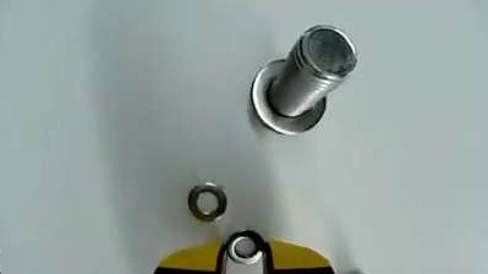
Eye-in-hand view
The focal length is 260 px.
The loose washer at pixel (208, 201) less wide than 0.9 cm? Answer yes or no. no
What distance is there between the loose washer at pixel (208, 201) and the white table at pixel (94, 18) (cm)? 13.2 cm
